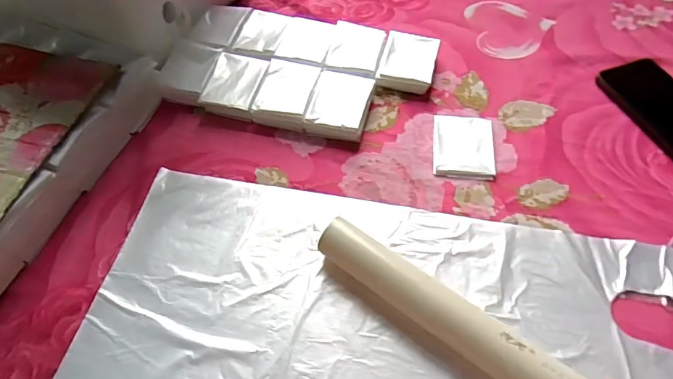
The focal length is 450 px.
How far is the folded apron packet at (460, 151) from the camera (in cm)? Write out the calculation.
Edges: (464, 116), (464, 178)
True size ~ 6.8 cm
Apparent size = 178 - 116 = 62 px
Distance from the camera = focal length * true size / apparent size = 450 * 6.8 / 62 = 49.4 cm
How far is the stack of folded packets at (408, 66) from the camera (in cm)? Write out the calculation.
Edges: (414, 34), (402, 91)
True size ~ 7.4 cm
Apparent size = sqrt((414 - 402)**2 + (91 - 34)**2) = 58 px
Distance from the camera = focal length * true size / apparent size = 450 * 7.4 / 58 = 57.4 cm
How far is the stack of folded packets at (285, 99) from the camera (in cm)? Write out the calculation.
Edges: (294, 62), (274, 127)
True size ~ 8.3 cm
Apparent size = sqrt((294 - 274)**2 + (127 - 62)**2) = 68 px
Distance from the camera = focal length * true size / apparent size = 450 * 8.3 / 68 = 54.9 cm
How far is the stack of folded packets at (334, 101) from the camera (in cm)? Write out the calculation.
Edges: (346, 73), (331, 138)
True size ~ 7.9 cm
Apparent size = sqrt((346 - 331)**2 + (138 - 73)**2) = 67 px
Distance from the camera = focal length * true size / apparent size = 450 * 7.9 / 67 = 53.1 cm
